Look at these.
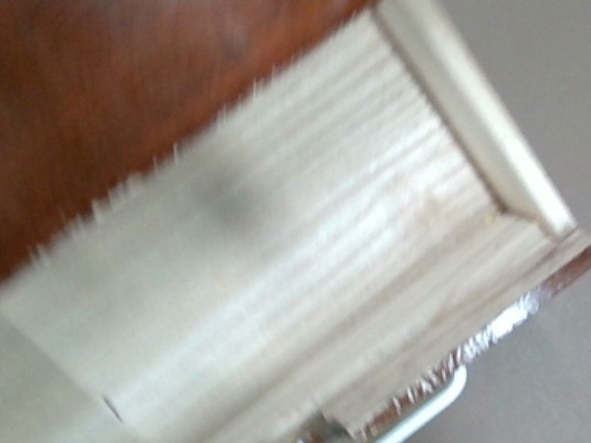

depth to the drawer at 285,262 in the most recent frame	31.7 cm
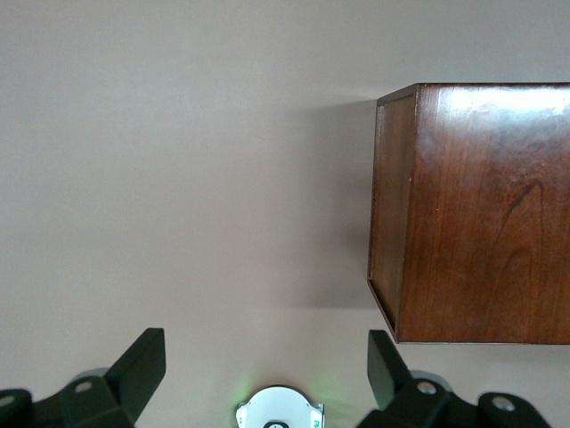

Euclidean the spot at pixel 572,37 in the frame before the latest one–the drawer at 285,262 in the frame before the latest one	27.4 cm
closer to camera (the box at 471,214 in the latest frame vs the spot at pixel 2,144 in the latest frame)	the box at 471,214 in the latest frame
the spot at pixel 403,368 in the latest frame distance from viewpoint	11.7 cm
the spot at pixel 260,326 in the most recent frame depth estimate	71.8 cm
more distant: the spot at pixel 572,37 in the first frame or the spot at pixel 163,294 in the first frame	the spot at pixel 572,37 in the first frame
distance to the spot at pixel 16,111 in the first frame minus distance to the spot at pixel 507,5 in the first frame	-20.4 cm
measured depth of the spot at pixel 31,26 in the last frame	59.5 cm
